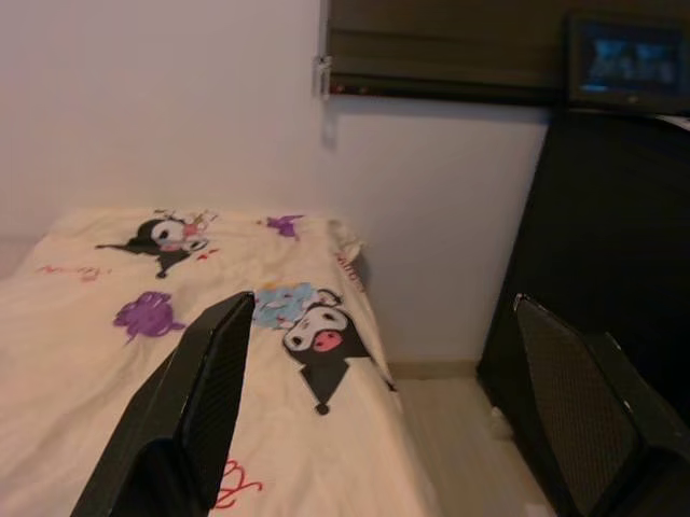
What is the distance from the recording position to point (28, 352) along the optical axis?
56.8 centimetres

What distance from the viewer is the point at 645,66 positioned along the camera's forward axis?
0.889 m

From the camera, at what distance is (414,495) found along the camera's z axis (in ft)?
1.415

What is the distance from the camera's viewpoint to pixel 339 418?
510 mm

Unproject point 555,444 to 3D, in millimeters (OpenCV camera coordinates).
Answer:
(44, 41, 90)

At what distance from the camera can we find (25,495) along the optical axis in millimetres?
392

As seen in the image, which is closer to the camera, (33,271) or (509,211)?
(33,271)

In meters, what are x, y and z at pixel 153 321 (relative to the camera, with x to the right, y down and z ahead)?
(-0.280, 0.105, 0.635)

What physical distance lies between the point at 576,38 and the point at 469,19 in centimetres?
22.0

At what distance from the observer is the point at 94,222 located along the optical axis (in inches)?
35.03

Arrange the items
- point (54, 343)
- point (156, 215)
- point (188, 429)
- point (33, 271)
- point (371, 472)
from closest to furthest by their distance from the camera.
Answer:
point (188, 429) → point (371, 472) → point (54, 343) → point (33, 271) → point (156, 215)

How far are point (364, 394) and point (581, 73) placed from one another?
0.775 metres

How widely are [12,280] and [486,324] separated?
3.466ft

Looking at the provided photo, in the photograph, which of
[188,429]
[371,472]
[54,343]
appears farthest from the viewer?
[54,343]

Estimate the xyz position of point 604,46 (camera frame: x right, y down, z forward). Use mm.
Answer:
(518, -405, 870)

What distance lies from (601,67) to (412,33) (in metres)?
0.391

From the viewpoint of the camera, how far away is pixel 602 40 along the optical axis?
0.867 meters

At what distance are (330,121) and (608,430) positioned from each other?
0.874 meters

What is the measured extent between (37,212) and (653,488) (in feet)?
3.565

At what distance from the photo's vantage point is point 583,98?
34.65 inches

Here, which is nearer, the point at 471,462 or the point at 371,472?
the point at 371,472

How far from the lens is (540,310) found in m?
0.101

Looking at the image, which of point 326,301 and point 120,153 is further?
point 120,153
